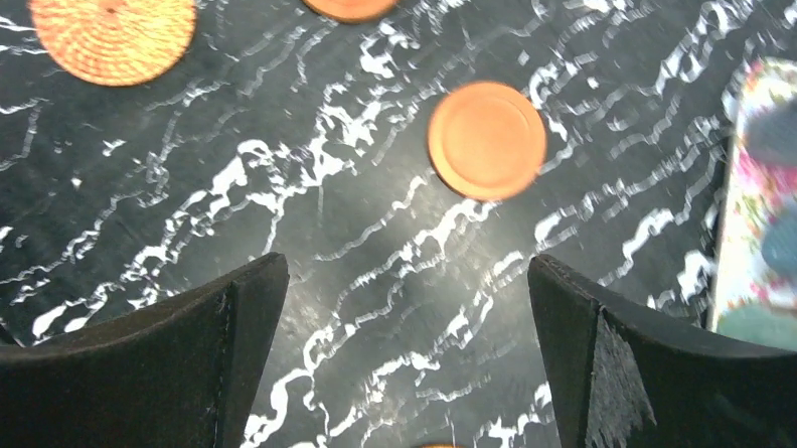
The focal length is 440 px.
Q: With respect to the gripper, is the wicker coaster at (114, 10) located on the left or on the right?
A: Left.
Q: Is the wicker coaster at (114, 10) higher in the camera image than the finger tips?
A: Yes.
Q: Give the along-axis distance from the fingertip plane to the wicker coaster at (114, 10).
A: ~0.226 meters.
